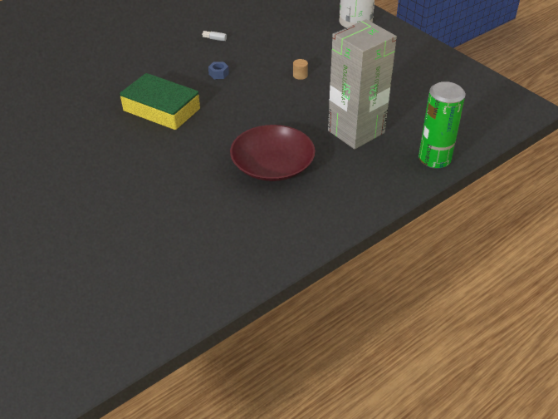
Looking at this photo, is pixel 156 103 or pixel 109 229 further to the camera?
pixel 156 103

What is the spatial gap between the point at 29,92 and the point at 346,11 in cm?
62.6

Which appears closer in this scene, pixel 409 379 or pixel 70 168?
pixel 70 168

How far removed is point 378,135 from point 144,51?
504 mm

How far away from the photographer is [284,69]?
1.305 metres

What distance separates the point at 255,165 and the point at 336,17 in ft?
1.665

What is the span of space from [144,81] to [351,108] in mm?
374

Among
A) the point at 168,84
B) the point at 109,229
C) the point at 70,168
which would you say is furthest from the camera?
the point at 168,84

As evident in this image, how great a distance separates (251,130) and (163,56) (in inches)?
12.67

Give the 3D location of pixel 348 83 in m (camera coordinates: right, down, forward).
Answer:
(0.107, -0.194, 1.065)

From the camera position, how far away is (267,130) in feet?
3.711

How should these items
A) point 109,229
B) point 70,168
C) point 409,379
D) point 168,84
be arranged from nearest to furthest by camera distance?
point 109,229
point 70,168
point 168,84
point 409,379

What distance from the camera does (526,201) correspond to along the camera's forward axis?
2060mm

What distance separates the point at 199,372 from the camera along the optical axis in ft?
5.406

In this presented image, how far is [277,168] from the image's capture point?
3.583ft

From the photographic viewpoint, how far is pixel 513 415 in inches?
61.07

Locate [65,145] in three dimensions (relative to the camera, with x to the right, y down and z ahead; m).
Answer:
(-0.346, -0.103, 1.142)

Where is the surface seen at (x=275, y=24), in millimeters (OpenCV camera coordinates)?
(-8, -380, 1426)

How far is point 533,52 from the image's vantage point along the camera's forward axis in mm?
2671

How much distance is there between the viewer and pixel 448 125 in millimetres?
1032

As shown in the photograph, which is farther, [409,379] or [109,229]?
[409,379]

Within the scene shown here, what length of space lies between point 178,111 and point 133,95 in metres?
0.088

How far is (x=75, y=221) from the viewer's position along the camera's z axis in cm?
101.6
